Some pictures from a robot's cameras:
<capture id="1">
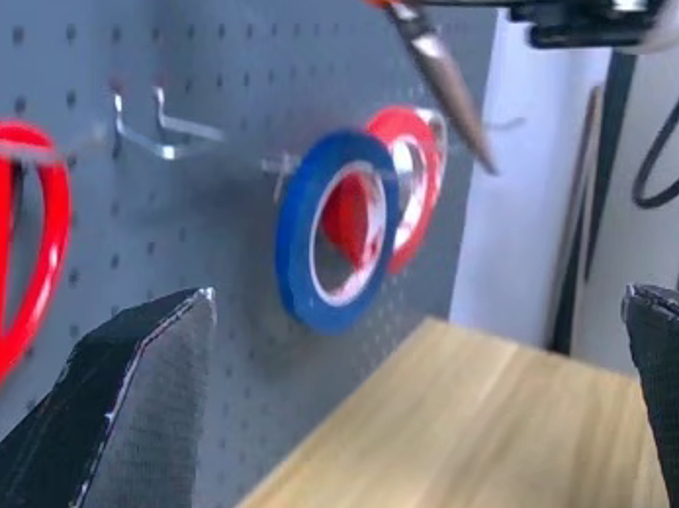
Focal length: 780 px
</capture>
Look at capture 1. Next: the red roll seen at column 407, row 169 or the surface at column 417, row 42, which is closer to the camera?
Looks like the surface at column 417, row 42.
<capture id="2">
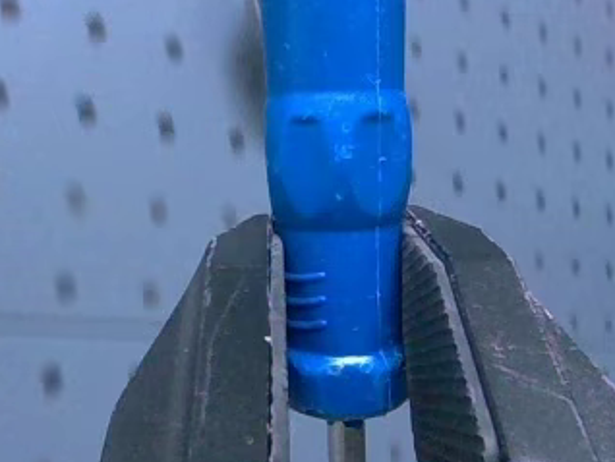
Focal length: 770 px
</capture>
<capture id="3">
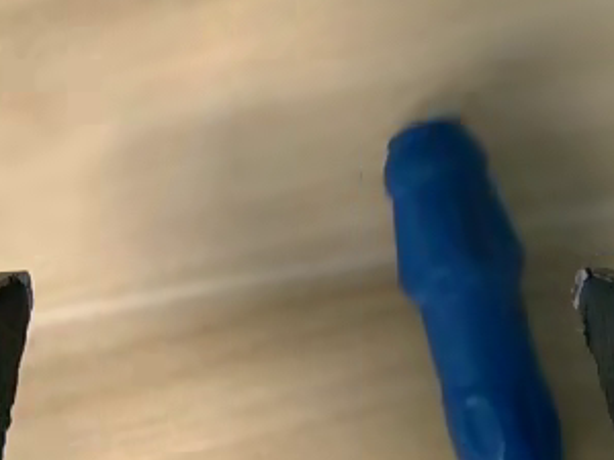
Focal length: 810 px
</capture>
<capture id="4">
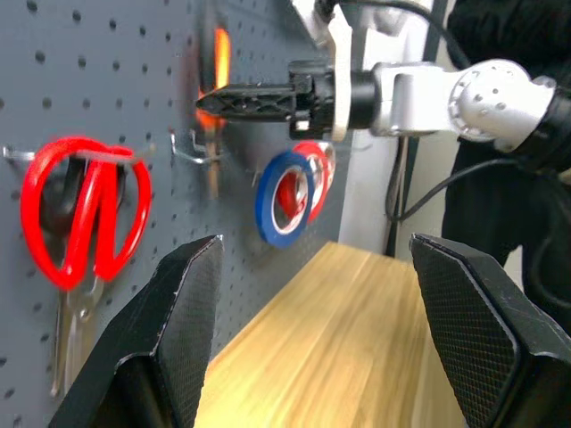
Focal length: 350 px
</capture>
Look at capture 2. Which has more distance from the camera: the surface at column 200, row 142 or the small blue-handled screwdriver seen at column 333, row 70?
The surface at column 200, row 142 is further.
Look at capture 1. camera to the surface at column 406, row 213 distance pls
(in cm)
The depth is 53.4 centimeters.
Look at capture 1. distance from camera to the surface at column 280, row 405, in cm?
Maybe 51.0 centimeters.
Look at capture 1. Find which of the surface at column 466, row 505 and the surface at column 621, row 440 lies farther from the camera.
The more distant is the surface at column 621, row 440.
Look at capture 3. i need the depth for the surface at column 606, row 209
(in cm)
Estimated at 16.1 centimeters.
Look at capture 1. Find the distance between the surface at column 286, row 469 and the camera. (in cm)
It's 52.9 centimeters away.
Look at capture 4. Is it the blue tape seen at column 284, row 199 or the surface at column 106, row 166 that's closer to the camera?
The surface at column 106, row 166 is nearer the lens.
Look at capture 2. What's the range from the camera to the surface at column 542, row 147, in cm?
Maybe 31.5 centimeters.
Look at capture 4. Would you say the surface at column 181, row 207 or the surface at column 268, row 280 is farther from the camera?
The surface at column 268, row 280 sits farther back.
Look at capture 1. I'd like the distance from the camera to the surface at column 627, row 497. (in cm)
I'd say 54.2 centimeters.
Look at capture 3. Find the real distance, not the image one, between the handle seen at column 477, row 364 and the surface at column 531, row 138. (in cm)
Approximately 5.2 centimeters.
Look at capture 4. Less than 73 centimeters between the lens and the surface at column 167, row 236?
Yes
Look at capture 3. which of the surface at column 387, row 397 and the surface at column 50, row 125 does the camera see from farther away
The surface at column 50, row 125, I'd say.
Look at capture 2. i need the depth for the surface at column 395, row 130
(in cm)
About 9.3 centimeters from the camera.
